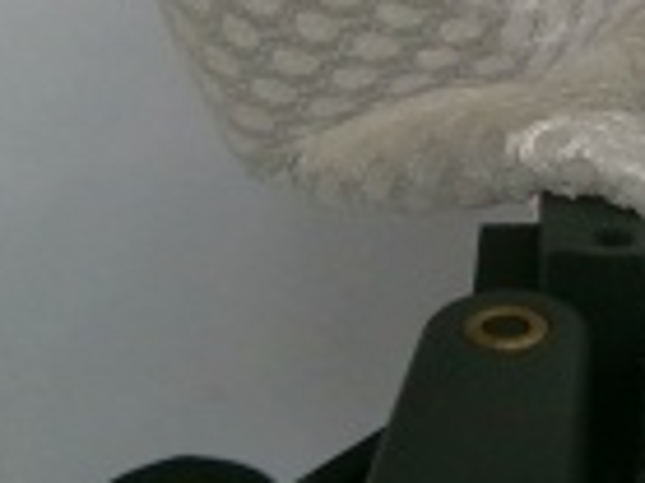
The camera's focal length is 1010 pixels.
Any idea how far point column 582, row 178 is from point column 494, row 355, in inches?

1.0 in

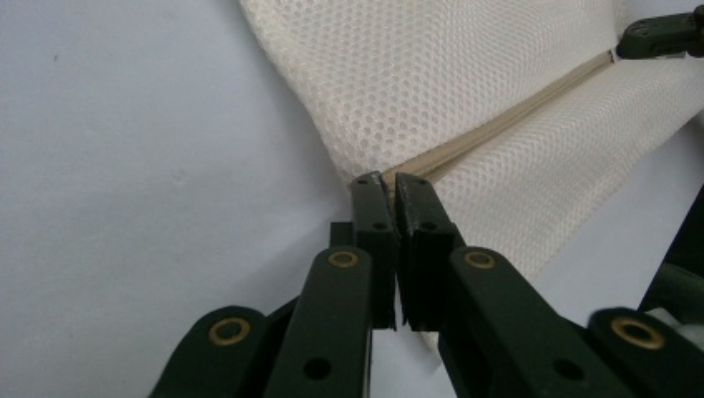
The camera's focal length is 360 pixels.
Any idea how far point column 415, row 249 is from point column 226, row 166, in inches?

2.9 in

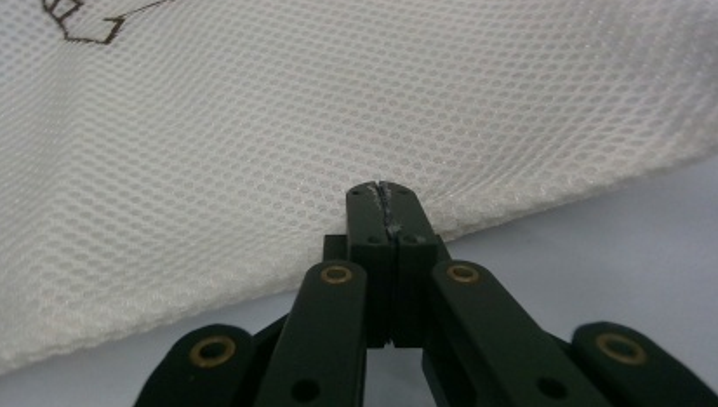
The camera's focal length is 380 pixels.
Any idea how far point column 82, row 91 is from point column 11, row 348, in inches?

3.9 in

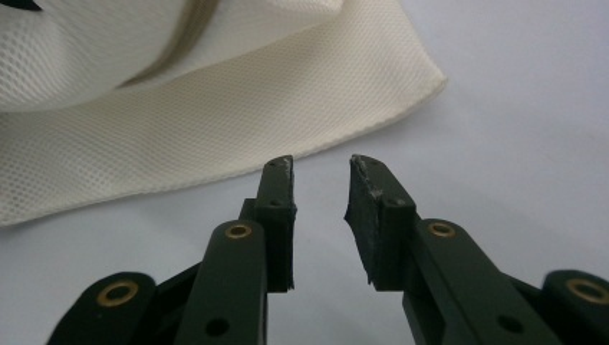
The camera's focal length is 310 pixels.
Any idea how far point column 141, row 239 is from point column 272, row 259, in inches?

6.0 in

